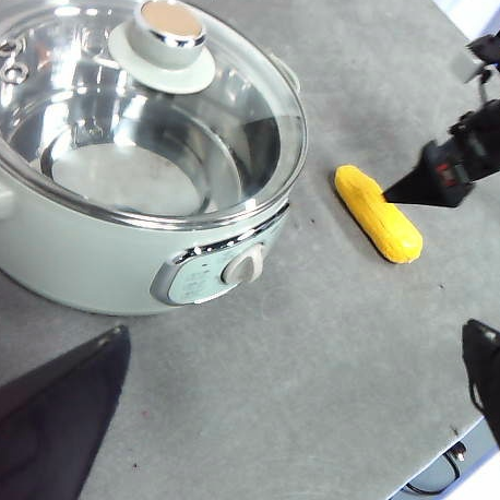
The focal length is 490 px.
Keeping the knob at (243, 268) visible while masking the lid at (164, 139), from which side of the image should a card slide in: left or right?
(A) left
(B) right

A

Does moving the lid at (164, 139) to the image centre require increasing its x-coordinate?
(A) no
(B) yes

B

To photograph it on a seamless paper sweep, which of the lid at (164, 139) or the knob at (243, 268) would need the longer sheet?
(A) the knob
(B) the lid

B

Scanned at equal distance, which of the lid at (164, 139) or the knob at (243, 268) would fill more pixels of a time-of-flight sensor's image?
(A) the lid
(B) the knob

A

